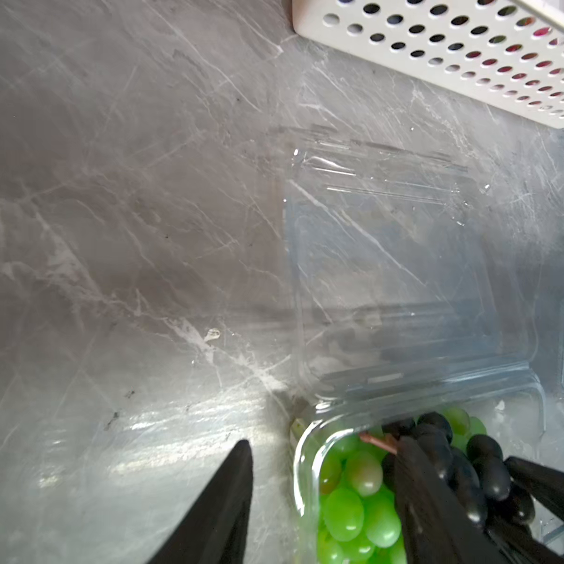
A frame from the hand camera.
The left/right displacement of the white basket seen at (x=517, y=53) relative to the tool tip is 4.5 inches to the right.
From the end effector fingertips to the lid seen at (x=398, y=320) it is 5.3 inches.
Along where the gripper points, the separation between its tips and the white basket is 6.4 inches.
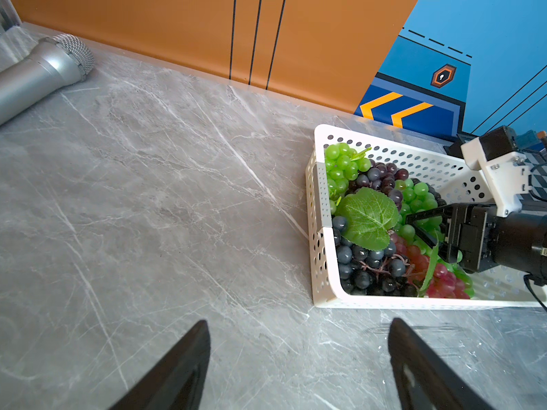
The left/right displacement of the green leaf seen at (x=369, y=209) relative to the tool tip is 3.2 inches to the right.
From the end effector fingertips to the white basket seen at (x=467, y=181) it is 16.5 inches.
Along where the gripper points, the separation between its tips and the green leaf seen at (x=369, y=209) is 7.1 inches.
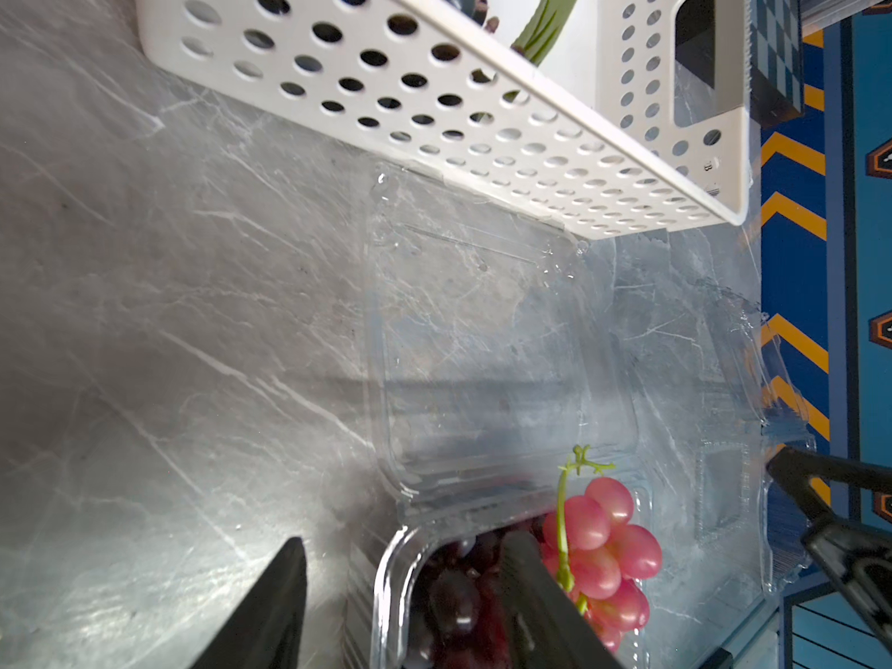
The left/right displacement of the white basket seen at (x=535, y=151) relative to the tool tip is 2.0 inches to the right.
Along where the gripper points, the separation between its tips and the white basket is 4.2 inches.
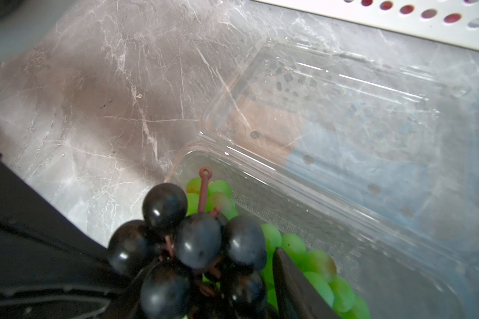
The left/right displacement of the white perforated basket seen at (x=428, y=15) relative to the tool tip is 6.6 inches to the right.
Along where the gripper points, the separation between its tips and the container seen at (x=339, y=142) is 3.5 inches.
